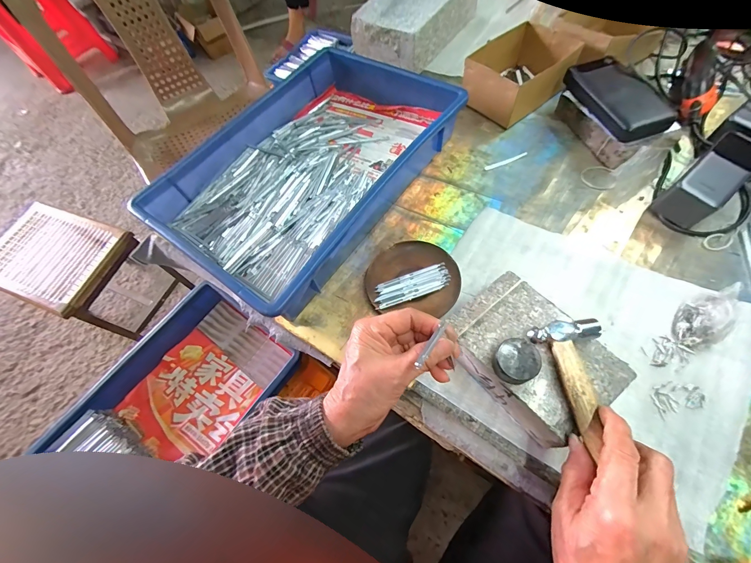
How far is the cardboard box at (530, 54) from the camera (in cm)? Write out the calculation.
Endpoints: (472, 109), (573, 38)
Real span: about 20.6 cm
Span in the image = sqrt((573 - 472)^2 + (109 - 38)^2) = 123 px
Focal length: about 320 px
Depth = focal length * real span / span in the image = 320 * 20.6 / 123 = 53.6 cm
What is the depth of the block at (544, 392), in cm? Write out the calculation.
Endpoints: (485, 288), (610, 403)
Real span: about 17.6 cm
Span in the image = sqrt((610 - 485)^2 + (403 - 288)^2) = 170 px
Depth = focal length * real span / span in the image = 320 * 17.6 / 170 = 33.1 cm
